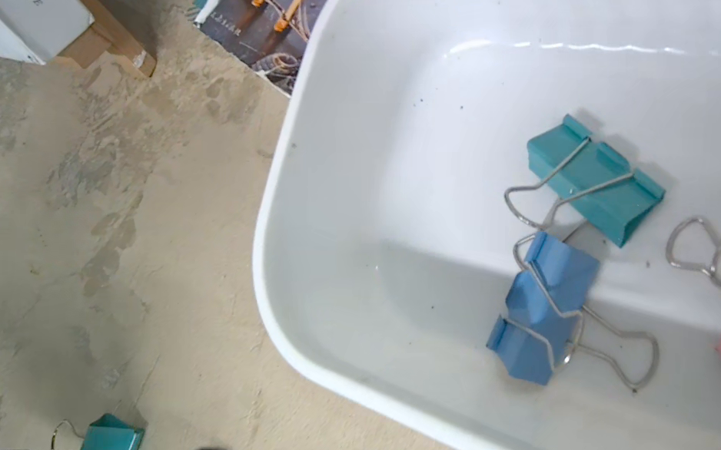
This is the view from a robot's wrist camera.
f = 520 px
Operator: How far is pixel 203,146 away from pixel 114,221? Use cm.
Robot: About 8.8 cm
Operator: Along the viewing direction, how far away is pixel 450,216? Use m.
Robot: About 0.240 m
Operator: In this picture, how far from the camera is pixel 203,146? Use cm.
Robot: About 36.0 cm
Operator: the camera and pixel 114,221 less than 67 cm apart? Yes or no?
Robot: Yes
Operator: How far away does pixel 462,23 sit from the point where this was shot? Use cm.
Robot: About 23.8 cm
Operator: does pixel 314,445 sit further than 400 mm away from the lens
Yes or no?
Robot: No
